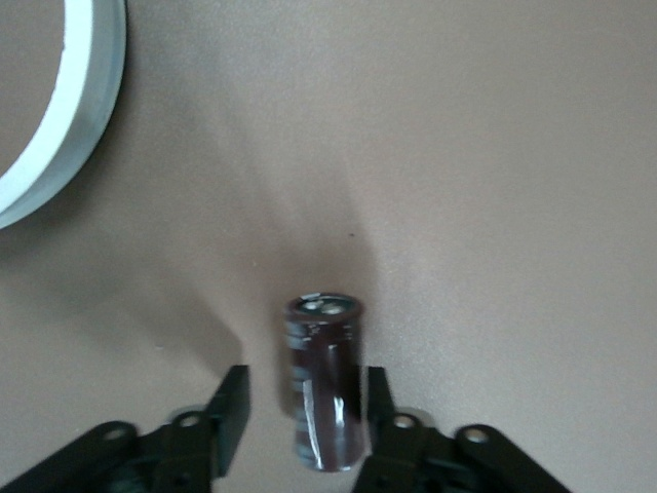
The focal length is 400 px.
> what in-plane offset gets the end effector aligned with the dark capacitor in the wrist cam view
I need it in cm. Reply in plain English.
0.8 centimeters to the right and 2.1 centimeters up.
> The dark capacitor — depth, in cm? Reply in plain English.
Approximately 13.3 centimeters.
